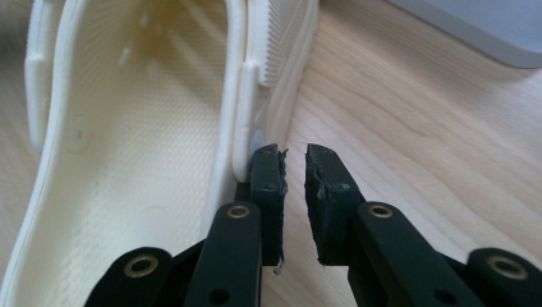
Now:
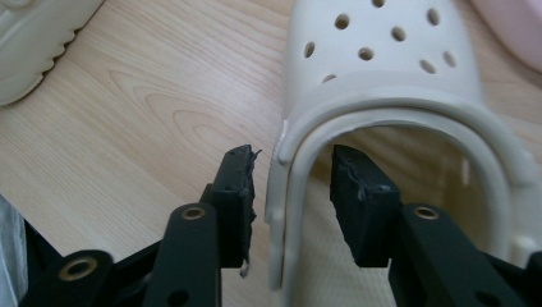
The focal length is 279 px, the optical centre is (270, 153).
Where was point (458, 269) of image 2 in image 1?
on the gripper
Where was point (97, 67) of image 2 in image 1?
hidden
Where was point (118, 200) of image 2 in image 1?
out of view
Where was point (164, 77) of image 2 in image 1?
out of view
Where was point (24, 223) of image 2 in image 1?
out of view
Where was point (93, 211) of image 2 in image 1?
out of view
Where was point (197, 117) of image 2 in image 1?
out of view
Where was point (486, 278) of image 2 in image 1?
on the gripper
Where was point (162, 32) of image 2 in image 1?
hidden
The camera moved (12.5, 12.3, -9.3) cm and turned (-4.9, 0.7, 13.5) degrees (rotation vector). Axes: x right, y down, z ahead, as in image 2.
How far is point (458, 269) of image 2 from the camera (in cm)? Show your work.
In image 1: it moves with the camera, so can't triangulate
Estimated depth ≈ 5.3 cm
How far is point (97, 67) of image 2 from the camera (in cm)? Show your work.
In image 1: hidden, so can't triangulate
Estimated depth ≈ 23.6 cm
